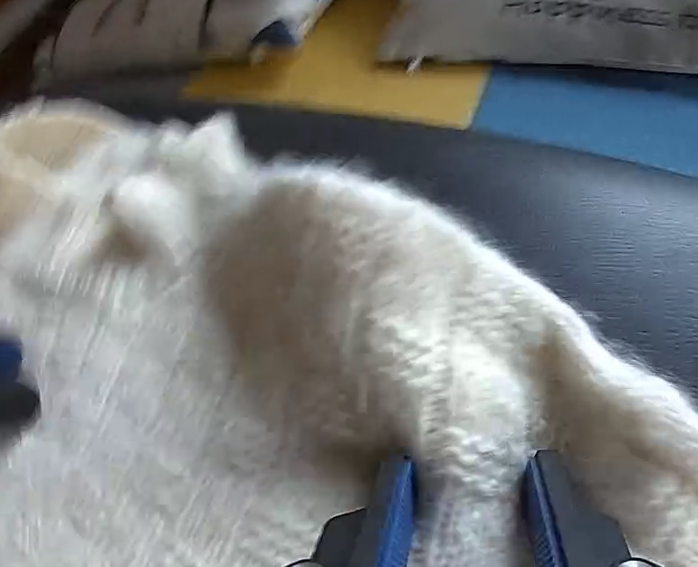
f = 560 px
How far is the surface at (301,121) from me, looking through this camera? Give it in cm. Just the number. 24.5
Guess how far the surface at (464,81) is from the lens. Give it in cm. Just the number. 53.3
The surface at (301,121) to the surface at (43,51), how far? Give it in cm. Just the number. 74.7
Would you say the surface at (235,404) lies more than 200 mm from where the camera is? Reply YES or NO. NO
